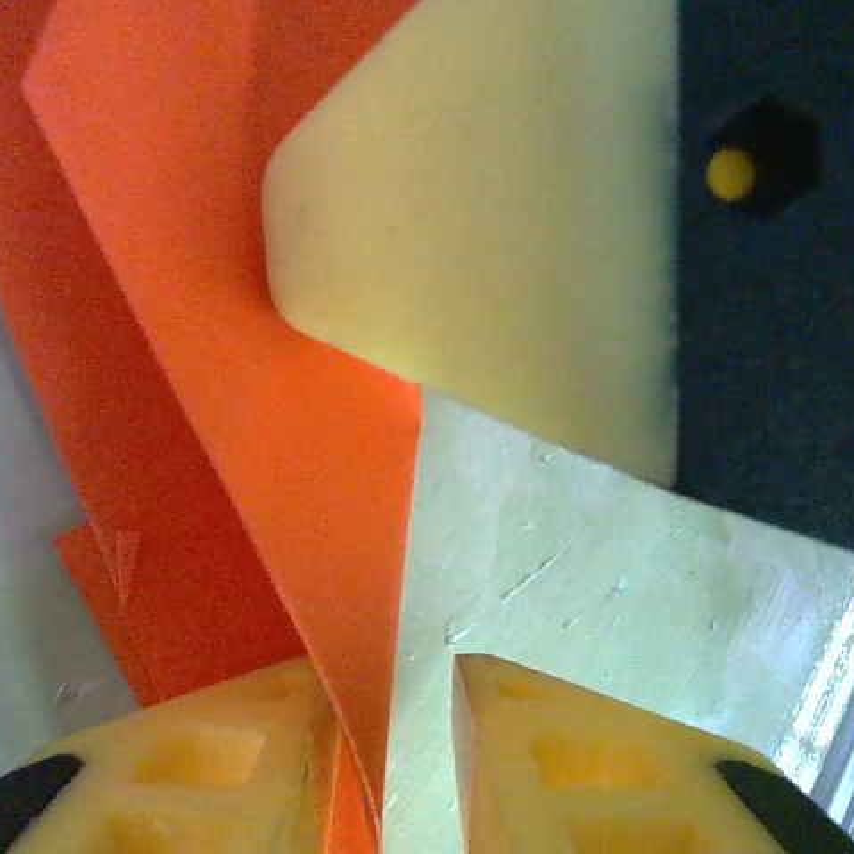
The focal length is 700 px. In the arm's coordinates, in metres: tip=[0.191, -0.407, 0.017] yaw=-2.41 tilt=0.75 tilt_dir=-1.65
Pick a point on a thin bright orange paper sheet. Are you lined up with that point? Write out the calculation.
Thin bright orange paper sheet: at (252, 409)
Where the gripper would land if it went straight down: (372, 633)
Offset right in the image ≈ -0.023 m
Offset up in the image ≈ 0.031 m
Image right, in the arm's axes = (cos(yaw), sin(yaw)) = (cos(-2.41), sin(-2.41)) = (-0.744, -0.668)
Image up, in the arm's axes = (-sin(yaw), cos(yaw)) = (0.668, -0.744)
Move = offset right · image right + offset up · image up = -0.023 · (-0.744, -0.668) + 0.031 · (0.668, -0.744) = (0.038, -0.008) m
Target = tip + move = (0.191, -0.407) + (0.038, -0.008) = (0.229, -0.415) m
Length of the move = √(0.038² + (-0.008)²) = 0.039 m
Lined up (within 0.02 m)? 0.039 ≥ 0.02, so no
